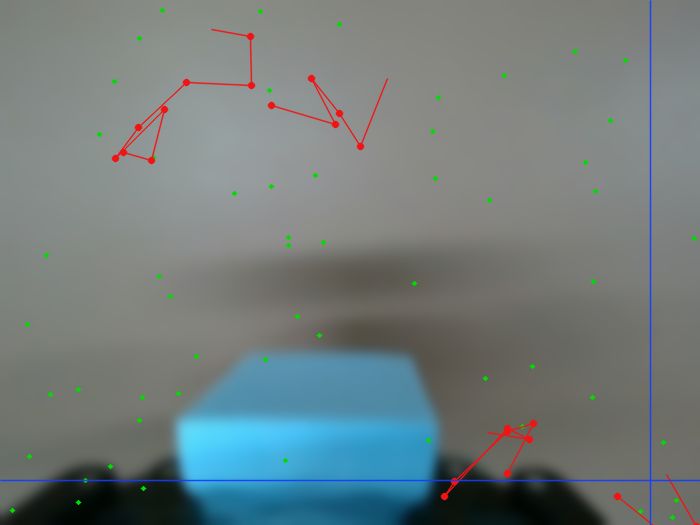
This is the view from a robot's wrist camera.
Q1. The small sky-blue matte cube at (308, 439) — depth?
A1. It's roughly 3.8 in from the lens.

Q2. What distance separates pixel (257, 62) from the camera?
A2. Roughly 9.8 in from the viewpoint.

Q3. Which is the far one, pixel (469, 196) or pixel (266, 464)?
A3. Pixel (469, 196) is further away.

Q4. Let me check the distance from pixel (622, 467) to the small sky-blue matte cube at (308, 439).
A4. Best guess: 12.9 in.

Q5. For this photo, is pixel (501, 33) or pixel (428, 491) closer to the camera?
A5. Pixel (428, 491) sits closer.

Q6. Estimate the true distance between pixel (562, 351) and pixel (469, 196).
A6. Around 5.1 in, point to point.

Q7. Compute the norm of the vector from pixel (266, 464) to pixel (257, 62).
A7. About 9.0 in.

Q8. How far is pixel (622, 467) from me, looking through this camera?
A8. Depth: 12.5 in.

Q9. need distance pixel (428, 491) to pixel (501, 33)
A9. Straight line: 10.5 in.

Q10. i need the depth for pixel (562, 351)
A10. 11.7 in or so.

